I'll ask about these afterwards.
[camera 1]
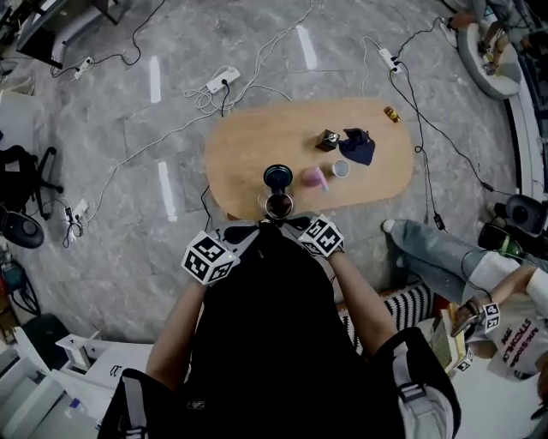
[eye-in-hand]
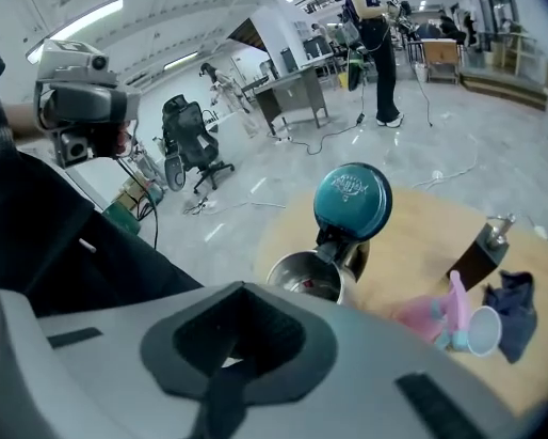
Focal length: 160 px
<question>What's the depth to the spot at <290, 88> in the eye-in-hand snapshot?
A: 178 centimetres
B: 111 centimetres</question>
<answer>A</answer>
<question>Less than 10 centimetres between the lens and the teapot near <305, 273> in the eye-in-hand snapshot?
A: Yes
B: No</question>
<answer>B</answer>
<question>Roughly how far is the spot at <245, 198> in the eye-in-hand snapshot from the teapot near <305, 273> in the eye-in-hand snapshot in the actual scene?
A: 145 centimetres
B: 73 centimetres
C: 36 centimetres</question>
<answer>A</answer>
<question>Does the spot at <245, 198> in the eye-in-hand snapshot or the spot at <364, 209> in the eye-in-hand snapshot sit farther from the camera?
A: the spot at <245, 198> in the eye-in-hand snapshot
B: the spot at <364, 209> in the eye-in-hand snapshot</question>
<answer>A</answer>
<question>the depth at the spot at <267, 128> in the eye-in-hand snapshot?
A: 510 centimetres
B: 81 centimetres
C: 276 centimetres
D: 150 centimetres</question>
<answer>C</answer>
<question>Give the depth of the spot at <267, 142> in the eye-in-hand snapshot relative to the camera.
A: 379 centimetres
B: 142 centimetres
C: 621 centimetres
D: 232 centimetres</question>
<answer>D</answer>
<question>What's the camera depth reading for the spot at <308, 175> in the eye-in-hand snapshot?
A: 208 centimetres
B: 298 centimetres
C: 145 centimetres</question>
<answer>C</answer>
